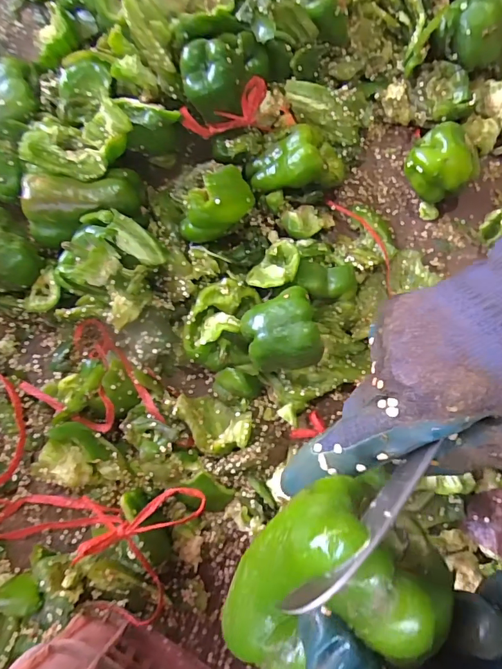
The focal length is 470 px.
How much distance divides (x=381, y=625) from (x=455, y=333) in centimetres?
11.0

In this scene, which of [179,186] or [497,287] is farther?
[179,186]

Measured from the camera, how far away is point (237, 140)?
0.51 metres

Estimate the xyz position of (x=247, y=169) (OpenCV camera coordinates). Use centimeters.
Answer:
(-0.4, -18.5, 52.1)

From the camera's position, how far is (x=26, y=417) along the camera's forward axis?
47.8cm

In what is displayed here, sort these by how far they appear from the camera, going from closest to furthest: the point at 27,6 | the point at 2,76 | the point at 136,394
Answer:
the point at 136,394 → the point at 2,76 → the point at 27,6

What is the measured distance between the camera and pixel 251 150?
50.5 cm

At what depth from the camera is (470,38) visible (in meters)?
0.50

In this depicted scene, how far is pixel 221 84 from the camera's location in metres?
0.46

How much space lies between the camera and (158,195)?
0.53 m

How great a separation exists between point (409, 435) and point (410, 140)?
473mm

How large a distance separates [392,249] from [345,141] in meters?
0.14

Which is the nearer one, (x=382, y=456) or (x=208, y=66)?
(x=382, y=456)

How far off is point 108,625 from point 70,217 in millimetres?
381

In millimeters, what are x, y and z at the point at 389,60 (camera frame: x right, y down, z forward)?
(168, -332, 565)

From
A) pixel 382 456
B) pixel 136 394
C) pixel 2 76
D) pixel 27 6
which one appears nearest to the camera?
pixel 382 456

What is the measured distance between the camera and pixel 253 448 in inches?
17.84

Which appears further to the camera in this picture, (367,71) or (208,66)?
(367,71)

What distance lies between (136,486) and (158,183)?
13.09 inches

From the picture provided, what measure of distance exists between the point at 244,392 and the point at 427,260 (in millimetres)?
251

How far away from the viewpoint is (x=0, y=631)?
42.1 cm

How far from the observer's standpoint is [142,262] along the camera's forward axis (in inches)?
18.53

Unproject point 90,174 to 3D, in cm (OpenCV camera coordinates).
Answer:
(-16.1, -16.0, 46.6)
